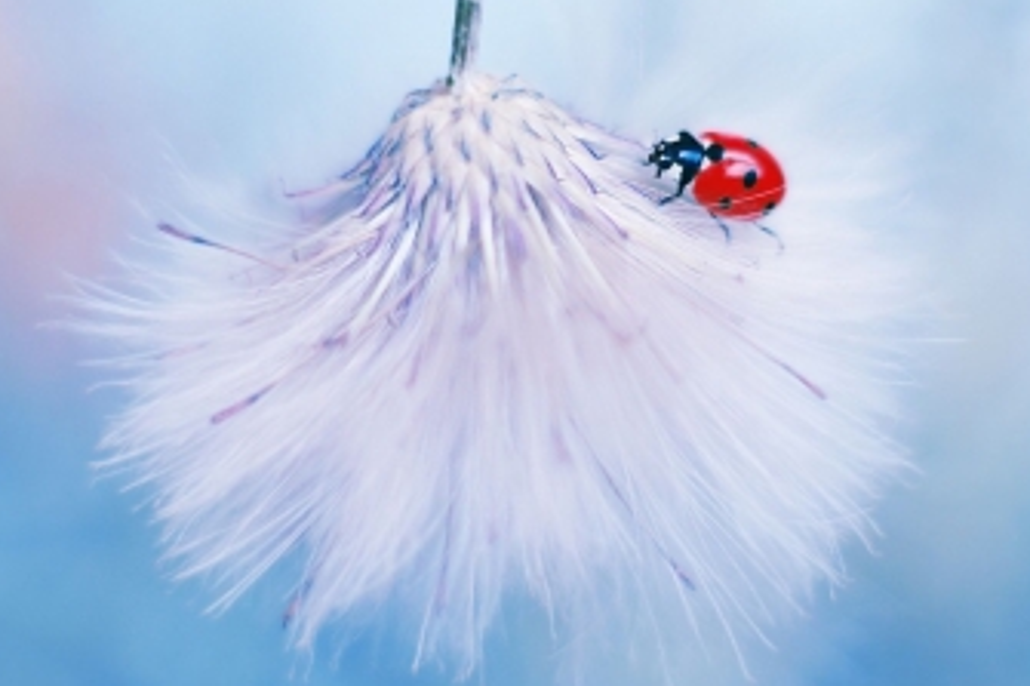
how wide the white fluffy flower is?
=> approx. 3.8 cm
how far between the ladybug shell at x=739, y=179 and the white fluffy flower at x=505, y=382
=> approx. 1.6 cm
